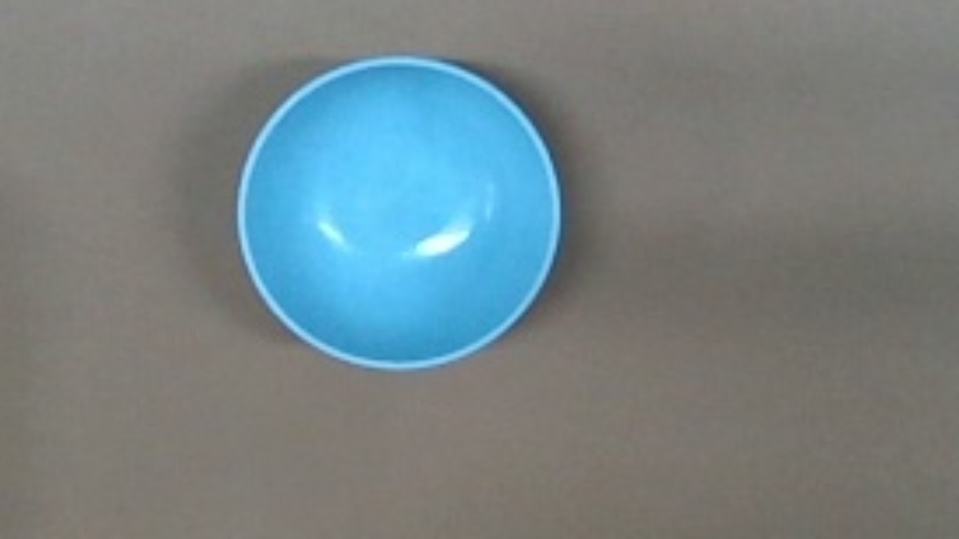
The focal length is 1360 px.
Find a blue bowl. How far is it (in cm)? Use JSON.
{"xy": [400, 215], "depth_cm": 62.1}
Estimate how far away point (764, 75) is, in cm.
61.4
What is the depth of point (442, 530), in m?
0.65
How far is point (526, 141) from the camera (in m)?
0.58
